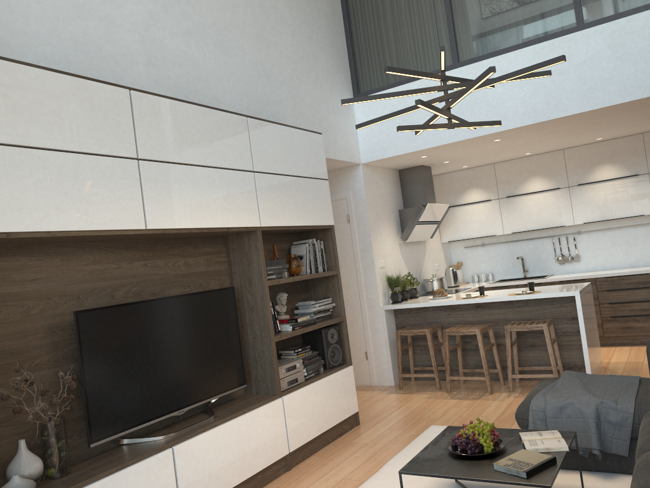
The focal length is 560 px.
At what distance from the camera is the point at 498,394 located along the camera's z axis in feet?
16.7

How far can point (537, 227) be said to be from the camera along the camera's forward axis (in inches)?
281

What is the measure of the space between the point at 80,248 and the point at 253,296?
1.26m

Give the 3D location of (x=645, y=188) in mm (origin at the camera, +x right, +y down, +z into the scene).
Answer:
(3695, -641, 6495)

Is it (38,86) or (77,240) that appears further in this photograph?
(77,240)

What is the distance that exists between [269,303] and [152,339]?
918mm

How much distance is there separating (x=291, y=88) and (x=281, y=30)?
533mm

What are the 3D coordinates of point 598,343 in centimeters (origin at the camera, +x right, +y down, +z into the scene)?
(272, 99, 559)

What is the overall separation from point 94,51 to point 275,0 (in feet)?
7.25

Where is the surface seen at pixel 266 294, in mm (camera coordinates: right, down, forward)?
(-404, 351, 3913)

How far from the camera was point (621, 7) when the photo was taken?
15.7 feet

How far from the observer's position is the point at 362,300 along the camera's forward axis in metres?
6.14

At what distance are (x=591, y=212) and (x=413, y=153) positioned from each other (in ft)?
8.34

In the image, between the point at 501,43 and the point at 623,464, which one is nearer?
the point at 623,464

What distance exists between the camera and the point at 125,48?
3.55 metres

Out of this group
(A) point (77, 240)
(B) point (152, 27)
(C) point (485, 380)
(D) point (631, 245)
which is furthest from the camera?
(D) point (631, 245)

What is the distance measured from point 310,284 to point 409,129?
2.36m

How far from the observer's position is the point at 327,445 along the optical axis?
4.30m

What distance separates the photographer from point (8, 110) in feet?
8.23

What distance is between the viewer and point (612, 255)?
699 centimetres

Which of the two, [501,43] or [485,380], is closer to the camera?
[501,43]

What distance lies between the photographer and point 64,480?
2.65 metres

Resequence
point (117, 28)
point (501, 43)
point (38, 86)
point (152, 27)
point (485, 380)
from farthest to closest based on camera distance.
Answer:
point (485, 380)
point (501, 43)
point (152, 27)
point (117, 28)
point (38, 86)
